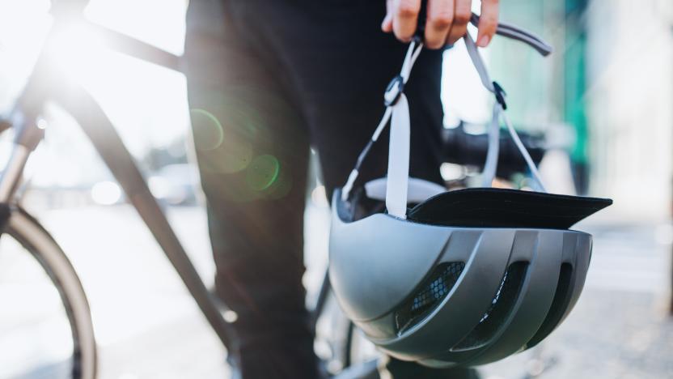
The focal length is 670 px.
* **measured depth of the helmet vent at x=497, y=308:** 26.9 in
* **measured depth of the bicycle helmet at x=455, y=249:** 25.1 in
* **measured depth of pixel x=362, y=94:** 32.8 in
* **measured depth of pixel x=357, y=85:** 32.8 in
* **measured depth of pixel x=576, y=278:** 26.6 in
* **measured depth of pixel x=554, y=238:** 25.4 in
